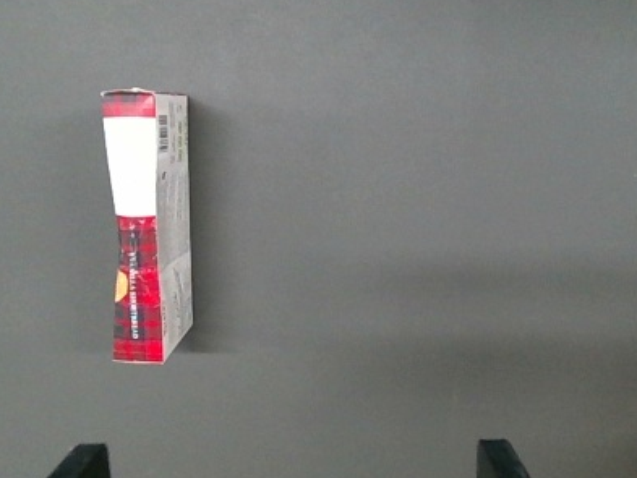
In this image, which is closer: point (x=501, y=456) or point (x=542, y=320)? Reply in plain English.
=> Pretty sure it's point (x=501, y=456).
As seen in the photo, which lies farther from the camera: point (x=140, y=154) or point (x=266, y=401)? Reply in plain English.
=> Point (x=266, y=401), it's more distant.
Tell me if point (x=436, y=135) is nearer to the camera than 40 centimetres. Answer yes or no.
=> No
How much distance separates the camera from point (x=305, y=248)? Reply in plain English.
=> The depth is 55.9 centimetres.
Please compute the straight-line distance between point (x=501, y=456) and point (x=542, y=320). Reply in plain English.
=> That's roughly 47.3 centimetres.
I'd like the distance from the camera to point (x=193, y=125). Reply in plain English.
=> Looks like 53.7 centimetres.
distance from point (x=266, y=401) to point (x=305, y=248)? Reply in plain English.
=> Approximately 15.1 centimetres.
